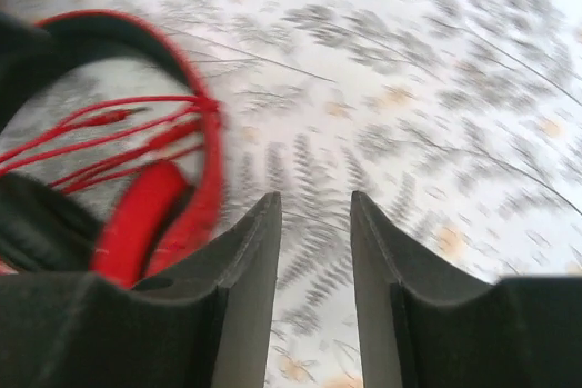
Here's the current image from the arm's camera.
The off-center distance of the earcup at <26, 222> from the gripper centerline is 0.14 meters left.
